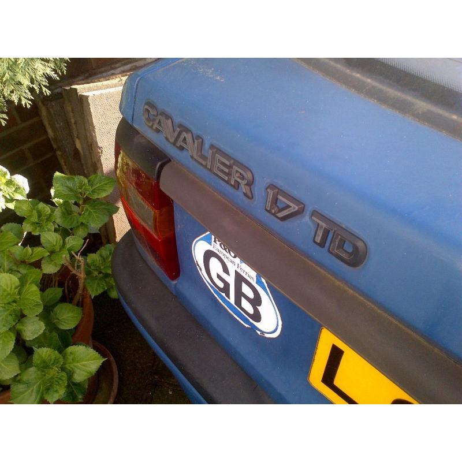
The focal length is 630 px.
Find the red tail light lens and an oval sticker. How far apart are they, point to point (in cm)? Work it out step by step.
Red tail light lens: at (148, 213), depth: about 106.2 cm
Oval sticker: at (236, 286), depth: about 96.7 cm
Offset in the image plane: about 18.8 cm
Depth offset = 106.2 - 96.7 = 9.5 cm
Total distance = sqrt(offset in the image plane^2 + depth offset^2) = sqrt(18.8^2 + 9.5^2) = 21.1 cm
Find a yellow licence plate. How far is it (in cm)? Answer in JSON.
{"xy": [350, 376], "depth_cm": 85.9}
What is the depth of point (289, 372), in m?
0.958
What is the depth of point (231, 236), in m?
0.890
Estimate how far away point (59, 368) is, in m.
1.067
